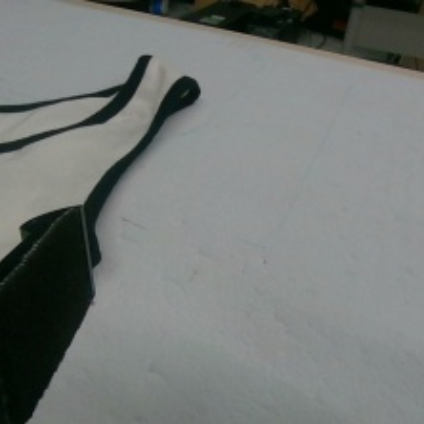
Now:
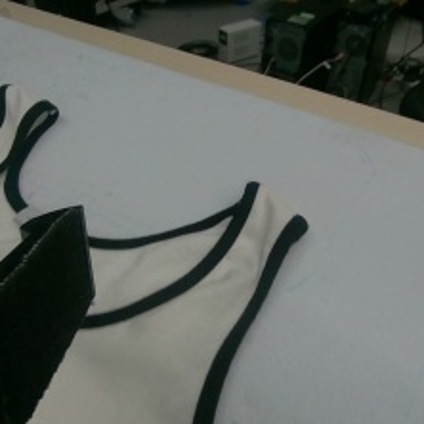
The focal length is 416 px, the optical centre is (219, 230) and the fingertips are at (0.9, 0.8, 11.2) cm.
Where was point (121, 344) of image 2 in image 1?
[6, 165]
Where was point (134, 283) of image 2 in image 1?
[23, 130]
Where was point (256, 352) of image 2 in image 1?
[148, 173]
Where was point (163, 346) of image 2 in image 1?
[51, 164]
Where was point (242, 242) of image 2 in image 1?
[136, 102]
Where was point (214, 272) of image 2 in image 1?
[108, 121]
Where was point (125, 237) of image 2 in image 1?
[13, 104]
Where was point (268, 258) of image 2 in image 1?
[160, 109]
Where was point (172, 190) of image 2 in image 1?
[65, 73]
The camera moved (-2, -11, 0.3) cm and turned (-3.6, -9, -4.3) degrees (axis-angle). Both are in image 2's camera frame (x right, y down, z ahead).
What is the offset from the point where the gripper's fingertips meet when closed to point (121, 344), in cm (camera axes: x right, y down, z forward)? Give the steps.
Same point in image 1: (6, 165)
Lens distortion: small
Corrected for the turn = (6, 165) rotated by (3.6, 9, 4.3) degrees = (87, 130)
Disparity in y = 130 - 344 = -214 px
Pixels from centre = 130 - 230 = -100 px
Depth = (focal length · move down - pixels from centre · move ahead) / disparity = (416 · (-11) - (-100) · 0.3) / (-214) = (-4576 - (-30)) / (-214) = -4546 / (-214) = 21.2 cm
Right of the camera = (x - centre x) · depth / focal length = (121 - 219) · 21.2 / 416 = -5.0 cm
Down from the camera = (y - centre y) · depth / focal length = (344 - 230) · 21.2 / 416 = 5.8 cm
From the fingertips = (right, down, depth) - fingertips = (-5.0, 5.8, 21.2) - (0.9, 0.8, 11.2) = (-5.9, 5.0, 10.0) cm
Between the fingers? no
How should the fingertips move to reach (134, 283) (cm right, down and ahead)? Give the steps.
Same point in image 1: (23, 130)
Lens distortion: small
Corrected for the turn = (23, 130) rotated by (3.6, 9, 4.3) degrees = (104, 97)
Disparity in y = 97 - 283 = -186 px
Pixels from centre = 97 - 230 = -133 px
Depth = (focal length · move down - pixels from centre · move ahead) / disparity = (416 · (-11) - (-133) · 0.3) / (-186) = (-4576 - (-39.9)) / (-186) = -4536.1 / (-186) = 24.4 cm
Right of the camera = (x - centre x) · depth / focal length = (134 - 219) · 24.4 / 416 = -5.0 cm
Down from the camera = (y - centre y) · depth / focal length = (283 - 230) · 24.4 / 416 = 3.1 cm
From the fingertips = (right, down, depth) - fingertips = (-5.0, 3.1, 24.4) - (0.9, 0.8, 11.2) = (-5.9, 2.3, 13.2) cm
Between the fingers? no
